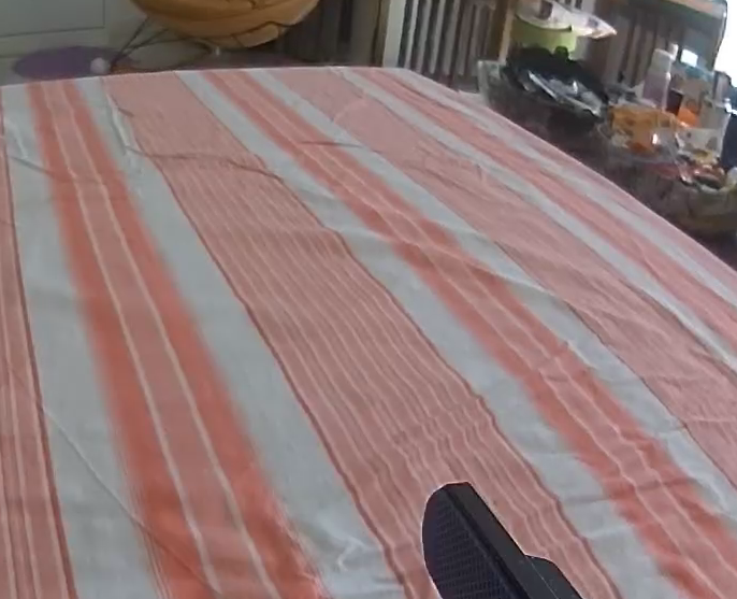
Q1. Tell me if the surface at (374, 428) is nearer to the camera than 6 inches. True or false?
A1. False.

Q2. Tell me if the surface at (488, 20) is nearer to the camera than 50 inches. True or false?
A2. False.

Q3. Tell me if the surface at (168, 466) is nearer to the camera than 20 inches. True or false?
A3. True.

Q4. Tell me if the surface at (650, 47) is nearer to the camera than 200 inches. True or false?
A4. True.

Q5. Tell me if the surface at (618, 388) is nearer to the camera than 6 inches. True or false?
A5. False.

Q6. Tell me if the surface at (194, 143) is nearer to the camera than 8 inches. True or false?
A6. False.

